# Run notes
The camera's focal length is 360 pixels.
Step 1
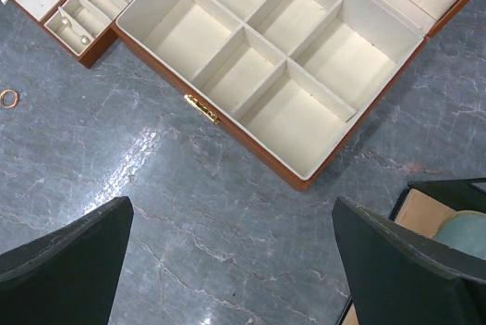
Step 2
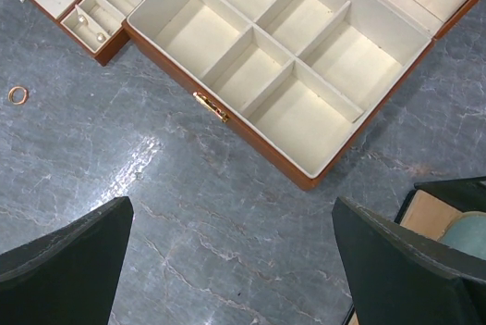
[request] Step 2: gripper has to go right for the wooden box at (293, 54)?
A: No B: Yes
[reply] B
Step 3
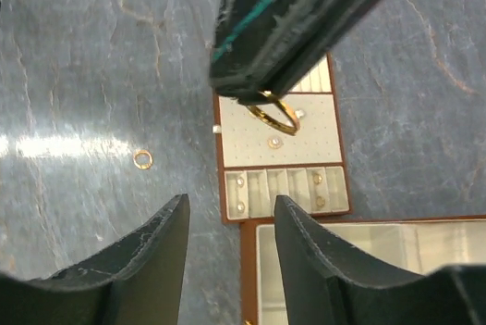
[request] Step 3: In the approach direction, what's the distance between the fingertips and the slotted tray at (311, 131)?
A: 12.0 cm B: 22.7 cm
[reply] B
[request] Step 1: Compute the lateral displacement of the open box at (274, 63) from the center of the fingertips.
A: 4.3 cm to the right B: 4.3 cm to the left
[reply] A
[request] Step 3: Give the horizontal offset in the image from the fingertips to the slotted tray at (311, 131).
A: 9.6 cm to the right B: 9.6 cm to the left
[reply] A
